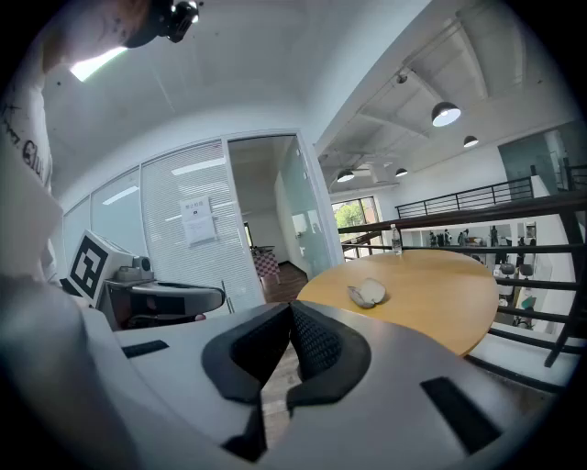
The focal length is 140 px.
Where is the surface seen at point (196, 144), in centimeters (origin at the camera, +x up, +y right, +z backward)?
(100.2, -108.1, -124.7)

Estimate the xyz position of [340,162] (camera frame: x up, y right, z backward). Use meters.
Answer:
(2.533, 1.766, -4.537)

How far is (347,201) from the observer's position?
565.6cm

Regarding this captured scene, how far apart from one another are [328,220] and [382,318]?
4.318 ft

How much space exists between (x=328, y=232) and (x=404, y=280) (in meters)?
1.097

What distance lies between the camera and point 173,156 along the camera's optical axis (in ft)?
3.903

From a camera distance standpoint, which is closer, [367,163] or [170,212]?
[170,212]

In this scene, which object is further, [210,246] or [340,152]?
[340,152]

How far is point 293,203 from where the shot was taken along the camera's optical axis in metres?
2.303

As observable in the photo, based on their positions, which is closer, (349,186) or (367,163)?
(367,163)

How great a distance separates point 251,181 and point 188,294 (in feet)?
14.749

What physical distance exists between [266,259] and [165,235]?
2065 millimetres

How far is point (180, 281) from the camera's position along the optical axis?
1.186 metres

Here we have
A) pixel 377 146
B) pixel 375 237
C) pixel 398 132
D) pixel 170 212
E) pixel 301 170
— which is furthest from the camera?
pixel 375 237

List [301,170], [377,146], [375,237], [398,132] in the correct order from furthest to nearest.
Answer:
1. [375,237]
2. [377,146]
3. [398,132]
4. [301,170]

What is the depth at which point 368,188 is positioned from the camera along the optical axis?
17.303 ft

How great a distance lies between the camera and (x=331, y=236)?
1.614m

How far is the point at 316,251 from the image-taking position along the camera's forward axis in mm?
1911

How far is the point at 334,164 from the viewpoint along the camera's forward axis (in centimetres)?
461.6

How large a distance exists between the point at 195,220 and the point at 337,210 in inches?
205.46

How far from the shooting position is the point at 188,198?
1.239m

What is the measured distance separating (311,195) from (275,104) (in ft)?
4.620

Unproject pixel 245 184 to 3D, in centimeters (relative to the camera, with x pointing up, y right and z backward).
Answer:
(151.0, -144.2, -409.2)
